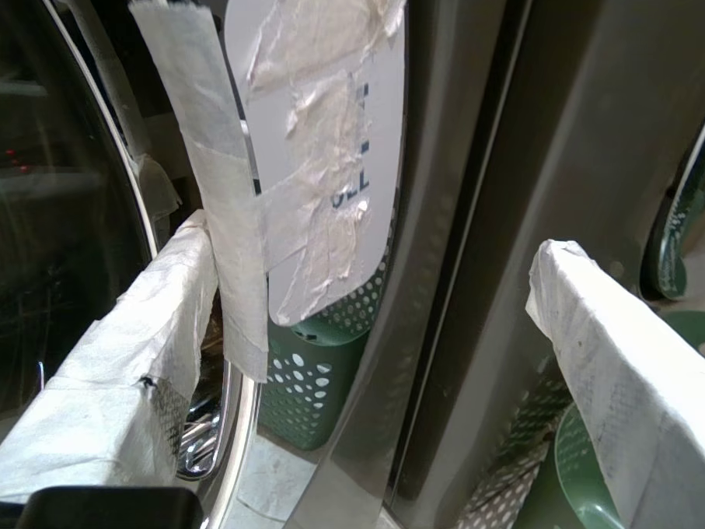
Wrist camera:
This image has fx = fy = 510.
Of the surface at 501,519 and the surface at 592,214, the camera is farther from the surface at 501,519.
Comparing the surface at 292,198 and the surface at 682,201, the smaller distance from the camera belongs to the surface at 292,198.
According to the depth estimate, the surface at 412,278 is 8.1 inches from the camera.
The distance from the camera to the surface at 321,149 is 4.5 inches.
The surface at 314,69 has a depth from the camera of 4.0 inches.
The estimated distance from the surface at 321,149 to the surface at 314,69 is 0.7 inches.
